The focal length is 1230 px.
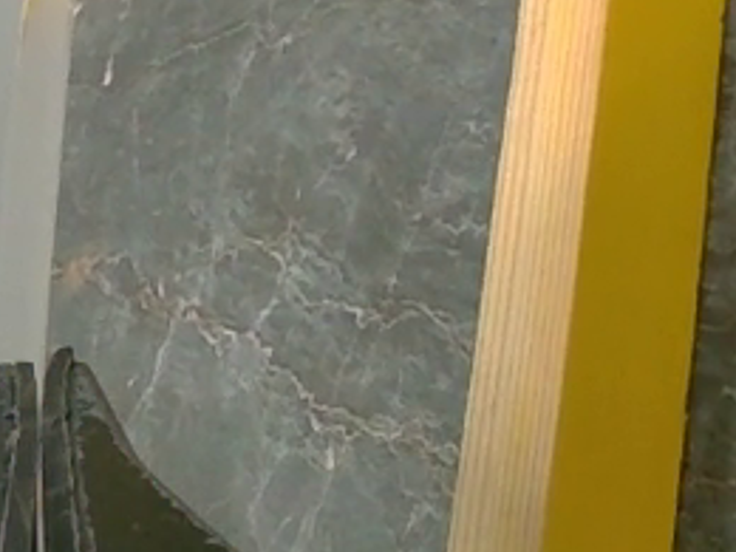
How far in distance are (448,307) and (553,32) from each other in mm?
49

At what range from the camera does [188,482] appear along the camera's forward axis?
239mm

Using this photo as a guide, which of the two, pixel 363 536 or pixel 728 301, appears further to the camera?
pixel 363 536

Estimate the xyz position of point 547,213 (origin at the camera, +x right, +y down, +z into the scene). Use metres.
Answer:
(0.020, -0.007, 0.153)

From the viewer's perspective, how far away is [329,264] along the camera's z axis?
0.723ft

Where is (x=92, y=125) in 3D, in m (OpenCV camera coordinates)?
(-0.074, -0.041, 0.326)

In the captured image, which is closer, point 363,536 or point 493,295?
point 493,295

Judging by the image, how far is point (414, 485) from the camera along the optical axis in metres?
0.189

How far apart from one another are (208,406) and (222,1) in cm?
9.8

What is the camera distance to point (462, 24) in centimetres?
20.8

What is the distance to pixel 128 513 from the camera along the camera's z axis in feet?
0.307

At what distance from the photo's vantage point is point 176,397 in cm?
25.2

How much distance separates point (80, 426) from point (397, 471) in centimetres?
8.6

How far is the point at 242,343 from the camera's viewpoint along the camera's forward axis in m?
0.238

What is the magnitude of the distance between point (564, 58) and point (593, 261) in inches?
1.02

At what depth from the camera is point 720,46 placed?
16.6 centimetres

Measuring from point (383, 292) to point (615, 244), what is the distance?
0.200 ft

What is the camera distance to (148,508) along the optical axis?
9.6cm

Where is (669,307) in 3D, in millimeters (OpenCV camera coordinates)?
(34, 4, 156)

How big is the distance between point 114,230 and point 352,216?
9.8 cm
